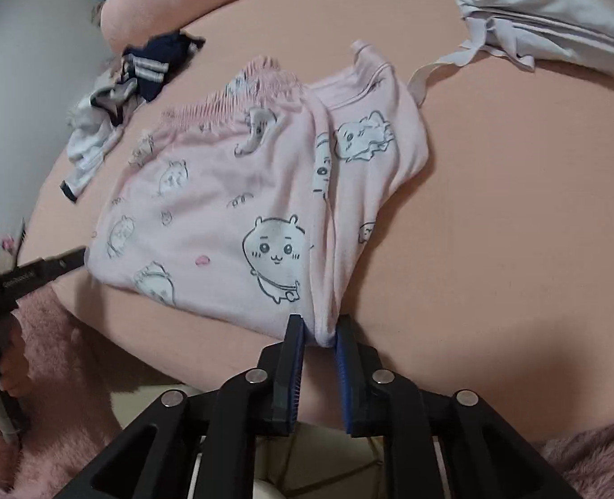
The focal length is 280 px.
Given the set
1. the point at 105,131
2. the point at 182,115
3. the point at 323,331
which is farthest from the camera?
the point at 105,131

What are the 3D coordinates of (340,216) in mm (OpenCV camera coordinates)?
(19, -18, 153)

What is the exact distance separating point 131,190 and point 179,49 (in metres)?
0.385

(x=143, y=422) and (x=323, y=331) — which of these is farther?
(x=323, y=331)

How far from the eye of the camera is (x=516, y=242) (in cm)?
13.2

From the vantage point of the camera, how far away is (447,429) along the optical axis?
6.1cm

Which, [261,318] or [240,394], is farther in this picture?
[261,318]

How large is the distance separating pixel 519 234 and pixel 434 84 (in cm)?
16.0

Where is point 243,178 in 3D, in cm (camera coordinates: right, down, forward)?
(-4.8, -5.3, 19.8)

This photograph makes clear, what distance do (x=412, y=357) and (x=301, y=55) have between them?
356 mm

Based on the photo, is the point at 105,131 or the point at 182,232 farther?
the point at 105,131

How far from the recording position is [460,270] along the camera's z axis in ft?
0.455

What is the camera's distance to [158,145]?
0.819ft

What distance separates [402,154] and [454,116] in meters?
0.078

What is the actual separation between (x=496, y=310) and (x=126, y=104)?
60.9 cm

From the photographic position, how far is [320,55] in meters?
0.282

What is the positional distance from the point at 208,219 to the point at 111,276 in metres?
0.115

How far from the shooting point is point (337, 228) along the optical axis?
0.492ft

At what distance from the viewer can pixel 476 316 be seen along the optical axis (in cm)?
12.6

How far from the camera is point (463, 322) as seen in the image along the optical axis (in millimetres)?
128

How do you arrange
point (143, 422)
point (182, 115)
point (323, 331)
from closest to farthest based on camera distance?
point (143, 422) < point (323, 331) < point (182, 115)

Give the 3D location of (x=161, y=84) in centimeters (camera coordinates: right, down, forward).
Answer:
(-27.5, -30.9, 39.8)

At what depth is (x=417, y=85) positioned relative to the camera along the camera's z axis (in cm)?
20.1
